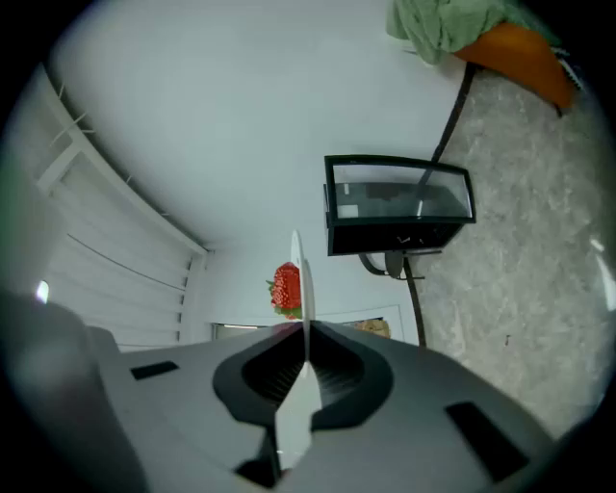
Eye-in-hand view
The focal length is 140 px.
Give me the depth of point <297, 194>.
Roughly 4.1 feet.
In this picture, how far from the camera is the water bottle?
I can't find the water bottle in this picture.
Tell me the distance between the camera and point <400, 319>.
Roughly 4.4 feet.
Checking: how far is the strawberry from my camera right now?
Roughly 0.4 feet.
